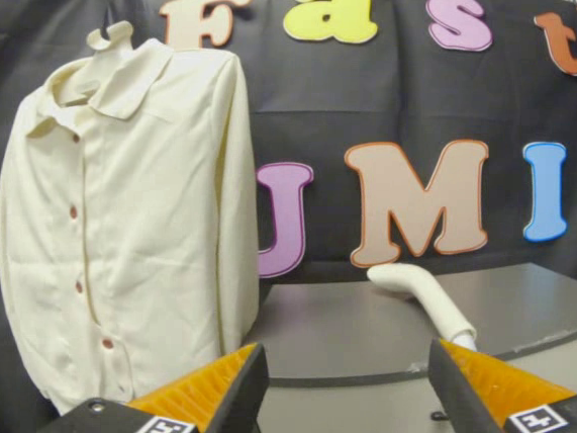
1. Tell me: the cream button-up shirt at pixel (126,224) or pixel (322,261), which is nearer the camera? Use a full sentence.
In the depth comparison of the cream button-up shirt at pixel (126,224) and pixel (322,261), the closer one is the cream button-up shirt at pixel (126,224).
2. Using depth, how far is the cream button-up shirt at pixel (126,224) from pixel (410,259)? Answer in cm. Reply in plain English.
Straight-line distance, the cream button-up shirt at pixel (126,224) to pixel (410,259): 62.5 centimetres.
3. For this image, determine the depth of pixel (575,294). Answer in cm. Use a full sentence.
From the viewpoint of this photo, pixel (575,294) is 34.2 centimetres away.
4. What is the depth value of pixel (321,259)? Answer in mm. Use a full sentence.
Pixel (321,259) appears at a camera distance of 756 millimetres.
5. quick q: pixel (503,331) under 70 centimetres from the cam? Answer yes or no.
Yes.
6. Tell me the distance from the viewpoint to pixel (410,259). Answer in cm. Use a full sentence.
Pixel (410,259) has a depth from the camera of 73.1 centimetres.
